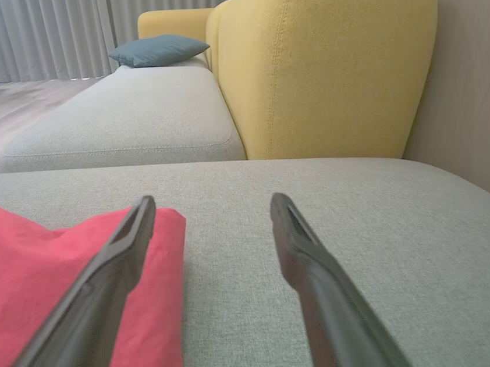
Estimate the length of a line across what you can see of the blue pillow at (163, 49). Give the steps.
Real span ≈ 54.6 cm
Edges: (114, 59), (203, 42)
Apparent span = √((203 - 114)² + (59 - 42)²) = 91 px
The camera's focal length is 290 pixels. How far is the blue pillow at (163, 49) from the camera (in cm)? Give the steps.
Depth = focal length · real span / apparent span = 290 · 54.6 / 91 = 174.0 cm
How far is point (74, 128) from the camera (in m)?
0.655
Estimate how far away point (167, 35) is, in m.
1.800
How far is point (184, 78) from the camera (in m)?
1.158
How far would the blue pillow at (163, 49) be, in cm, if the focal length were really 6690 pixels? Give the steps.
Depth = focal length · real span / apparent span = 6690 · 54.6 / 91 = 4014.0 cm
